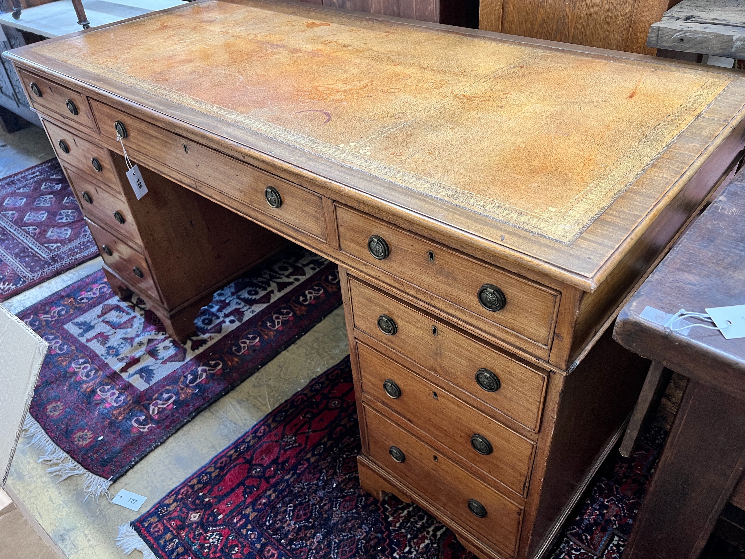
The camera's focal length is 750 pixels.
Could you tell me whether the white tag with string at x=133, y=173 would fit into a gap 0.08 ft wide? No.
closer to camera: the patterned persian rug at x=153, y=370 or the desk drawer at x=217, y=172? It looks like the desk drawer is nearer.
